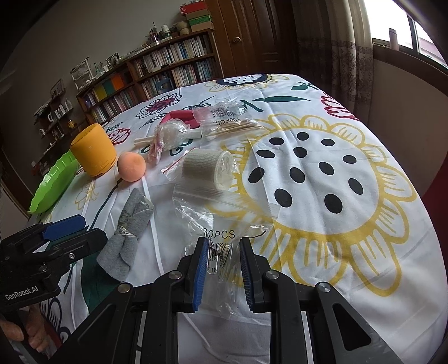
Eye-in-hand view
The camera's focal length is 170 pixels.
**Suppose the image is mirrored so that its left and right trade places. Is the peach sponge then on the left or right side?**
Right.

**Suppose a camera move to centre the yellow speaker is too small. Which side of centre will the yellow speaker still be on, right or left?**
Left.

**False or true: from the camera, it is false that the cream bandage roll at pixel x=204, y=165 is right of the yellow speaker?**
False.

**Is the peach sponge farther from the right or left edge of the photo?**
Right.

